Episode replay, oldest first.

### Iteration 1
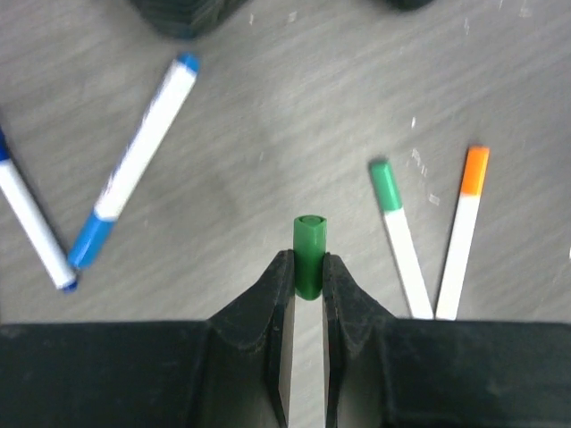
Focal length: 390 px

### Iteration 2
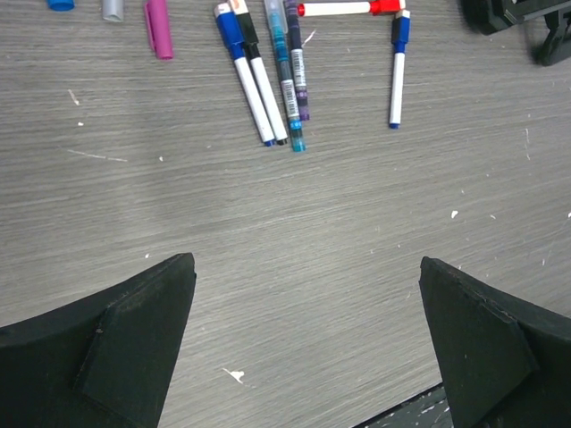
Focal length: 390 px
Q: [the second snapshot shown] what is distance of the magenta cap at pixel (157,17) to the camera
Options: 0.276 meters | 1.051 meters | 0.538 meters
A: 0.276 meters
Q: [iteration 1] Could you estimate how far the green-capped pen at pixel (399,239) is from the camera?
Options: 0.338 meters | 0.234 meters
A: 0.234 meters
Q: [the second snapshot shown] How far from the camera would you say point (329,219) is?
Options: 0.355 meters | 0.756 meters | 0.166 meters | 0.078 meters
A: 0.355 meters
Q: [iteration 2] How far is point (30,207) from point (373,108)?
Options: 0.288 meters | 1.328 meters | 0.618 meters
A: 0.288 meters
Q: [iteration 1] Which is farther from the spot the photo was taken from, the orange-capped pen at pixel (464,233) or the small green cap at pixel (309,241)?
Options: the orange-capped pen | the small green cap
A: the orange-capped pen
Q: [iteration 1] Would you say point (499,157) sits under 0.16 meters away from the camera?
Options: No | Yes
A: No
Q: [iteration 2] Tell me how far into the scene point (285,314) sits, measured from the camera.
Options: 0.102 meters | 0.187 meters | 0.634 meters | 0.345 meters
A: 0.345 meters
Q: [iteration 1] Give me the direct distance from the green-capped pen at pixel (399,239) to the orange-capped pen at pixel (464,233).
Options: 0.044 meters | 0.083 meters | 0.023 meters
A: 0.044 meters
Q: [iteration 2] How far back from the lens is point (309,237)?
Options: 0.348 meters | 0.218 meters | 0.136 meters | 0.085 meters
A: 0.348 meters
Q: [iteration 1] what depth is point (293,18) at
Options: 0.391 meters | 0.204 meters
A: 0.204 meters
